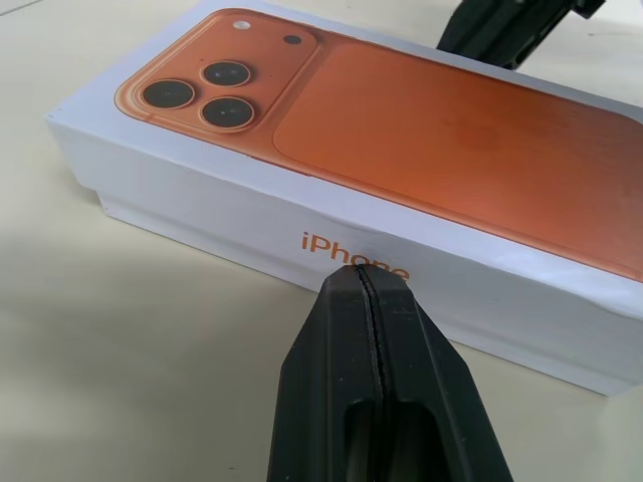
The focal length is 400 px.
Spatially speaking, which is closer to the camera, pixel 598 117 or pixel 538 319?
pixel 538 319

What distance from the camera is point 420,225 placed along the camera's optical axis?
8.9 cm

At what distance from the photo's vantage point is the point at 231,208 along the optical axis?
0.331 feet

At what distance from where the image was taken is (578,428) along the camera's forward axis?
111 millimetres

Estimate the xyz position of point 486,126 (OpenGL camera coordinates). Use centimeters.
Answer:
(4.8, 3.4, -11.5)

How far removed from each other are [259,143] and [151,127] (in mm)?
29

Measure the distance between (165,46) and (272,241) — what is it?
0.076 metres

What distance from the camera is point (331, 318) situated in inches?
2.72

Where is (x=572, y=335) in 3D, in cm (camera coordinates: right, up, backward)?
(6.1, -2.3, -9.5)

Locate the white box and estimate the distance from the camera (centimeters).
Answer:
[211, 225], 11.1 centimeters

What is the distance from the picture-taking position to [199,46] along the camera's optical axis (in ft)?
0.418

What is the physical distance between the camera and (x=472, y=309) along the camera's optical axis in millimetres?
99

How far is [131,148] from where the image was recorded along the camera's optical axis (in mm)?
98

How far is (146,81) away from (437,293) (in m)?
0.100

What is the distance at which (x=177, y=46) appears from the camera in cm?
12.7

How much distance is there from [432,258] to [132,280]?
0.090m

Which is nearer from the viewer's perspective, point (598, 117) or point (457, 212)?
point (457, 212)
